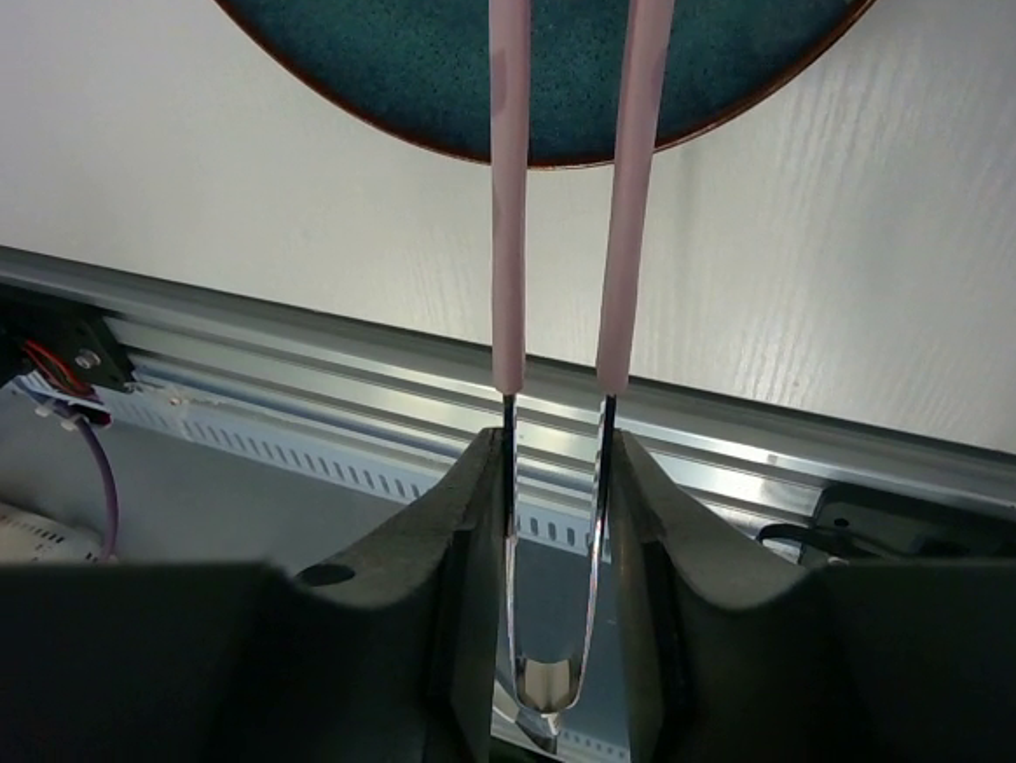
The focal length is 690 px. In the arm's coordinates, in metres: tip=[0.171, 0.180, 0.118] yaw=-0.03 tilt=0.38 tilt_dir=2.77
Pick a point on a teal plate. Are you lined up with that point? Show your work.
Teal plate: at (370, 11)
Spot straight below the gripper: (676, 197)
Offset right in the image ≈ -0.091 m
Offset up in the image ≈ 0.055 m
Image right, in the arm's axes = (cos(yaw), sin(yaw)) = (cos(-0.03), sin(-0.03)) = (1.000, -0.030)
Image up, in the arm's axes = (-sin(yaw), cos(yaw)) = (0.030, 1.000)
Move = offset right · image right + offset up · image up = -0.091 · (1.000, -0.030) + 0.055 · (0.030, 1.000) = (-0.089, 0.058) m
Goal = tip + move = (0.171, 0.180) + (-0.089, 0.058) = (0.082, 0.238) m
Distance to move = √((-0.089)² + 0.058²) = 0.106 m
Lined up (within 0.02 m)? 0.106 ≥ 0.02, so no
